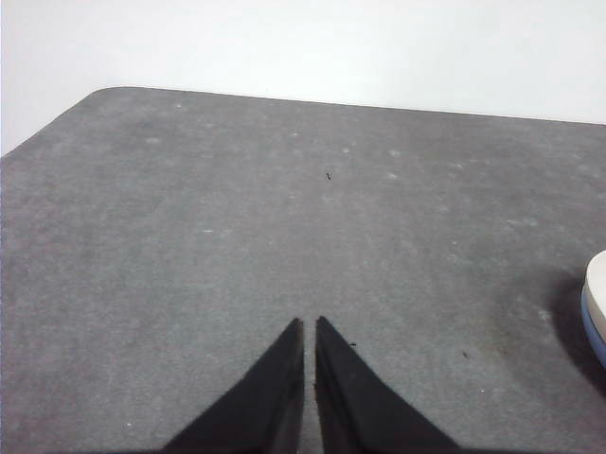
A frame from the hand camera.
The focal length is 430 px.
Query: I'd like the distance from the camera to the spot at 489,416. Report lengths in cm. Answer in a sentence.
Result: The distance between the camera and the spot at 489,416 comes out to 24.3 cm.
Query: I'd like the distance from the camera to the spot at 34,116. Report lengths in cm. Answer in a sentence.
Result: The distance between the camera and the spot at 34,116 comes out to 70.4 cm.
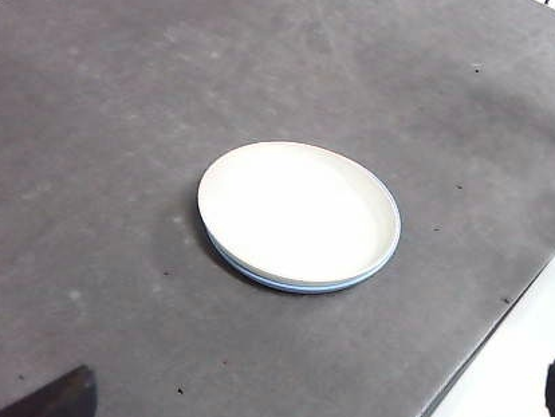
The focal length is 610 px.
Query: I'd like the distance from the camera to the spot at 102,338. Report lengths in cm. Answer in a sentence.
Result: The distance between the camera and the spot at 102,338 comes out to 52.4 cm.
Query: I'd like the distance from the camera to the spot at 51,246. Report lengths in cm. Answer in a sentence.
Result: The distance between the camera and the spot at 51,246 comes out to 59.1 cm.
